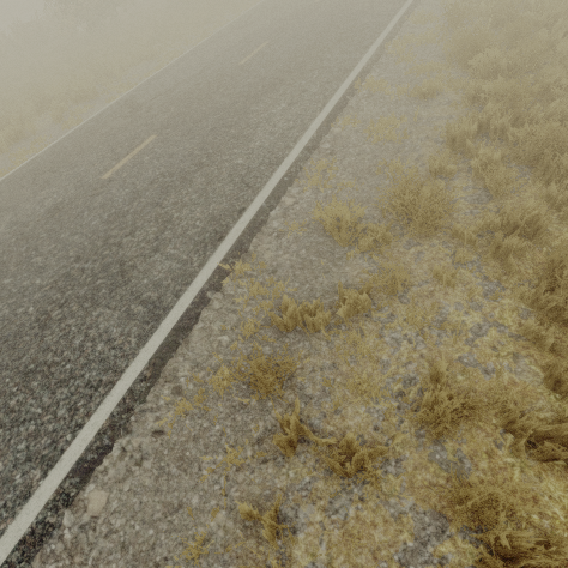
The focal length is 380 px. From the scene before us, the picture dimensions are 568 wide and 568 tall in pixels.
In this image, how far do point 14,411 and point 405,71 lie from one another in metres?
9.72

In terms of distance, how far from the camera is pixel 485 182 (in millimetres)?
5338

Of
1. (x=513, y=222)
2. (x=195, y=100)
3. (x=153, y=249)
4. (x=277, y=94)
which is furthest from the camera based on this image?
(x=195, y=100)

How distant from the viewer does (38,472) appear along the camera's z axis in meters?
3.63

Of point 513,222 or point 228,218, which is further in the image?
point 228,218

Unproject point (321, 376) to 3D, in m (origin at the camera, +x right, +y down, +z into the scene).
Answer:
(0.37, 0.95, 4.00)

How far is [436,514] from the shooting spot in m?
3.08

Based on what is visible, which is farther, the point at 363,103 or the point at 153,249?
the point at 363,103

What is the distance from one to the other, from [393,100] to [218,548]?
8.10 metres

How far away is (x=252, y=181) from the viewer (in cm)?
650

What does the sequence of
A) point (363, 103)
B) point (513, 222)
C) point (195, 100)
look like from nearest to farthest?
point (513, 222) → point (363, 103) → point (195, 100)

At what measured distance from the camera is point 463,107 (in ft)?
23.4

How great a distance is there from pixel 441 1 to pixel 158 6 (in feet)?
59.6

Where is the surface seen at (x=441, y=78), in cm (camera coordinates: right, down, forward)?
(324, -427, 806)

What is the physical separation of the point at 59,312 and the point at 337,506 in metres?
4.19

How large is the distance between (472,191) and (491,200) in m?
0.31

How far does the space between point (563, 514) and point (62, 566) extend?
13.1 feet

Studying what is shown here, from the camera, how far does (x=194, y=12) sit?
59.1ft

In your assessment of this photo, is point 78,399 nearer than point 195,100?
Yes

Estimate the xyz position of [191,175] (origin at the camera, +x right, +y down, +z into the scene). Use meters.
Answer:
(-1.74, -2.01, 6.93)

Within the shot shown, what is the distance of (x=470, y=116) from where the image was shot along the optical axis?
6.41 m

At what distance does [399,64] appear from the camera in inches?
360

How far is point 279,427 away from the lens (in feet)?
12.2
